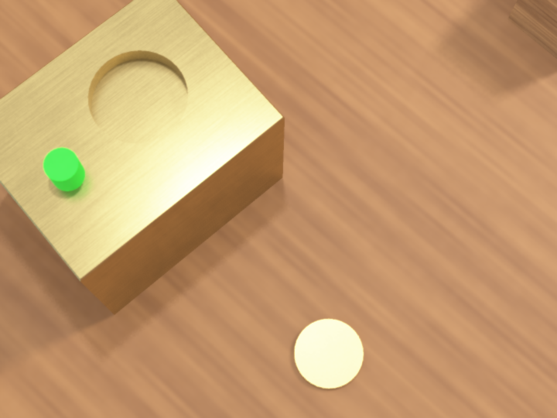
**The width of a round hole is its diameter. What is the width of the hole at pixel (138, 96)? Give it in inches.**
1.3 inches

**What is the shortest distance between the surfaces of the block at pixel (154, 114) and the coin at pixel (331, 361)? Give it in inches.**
2.0 inches

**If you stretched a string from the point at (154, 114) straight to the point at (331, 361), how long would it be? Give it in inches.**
4.4 inches

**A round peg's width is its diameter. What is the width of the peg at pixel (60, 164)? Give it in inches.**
0.4 inches

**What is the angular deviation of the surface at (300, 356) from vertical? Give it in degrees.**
90°

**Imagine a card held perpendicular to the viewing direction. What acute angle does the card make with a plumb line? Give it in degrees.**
74°

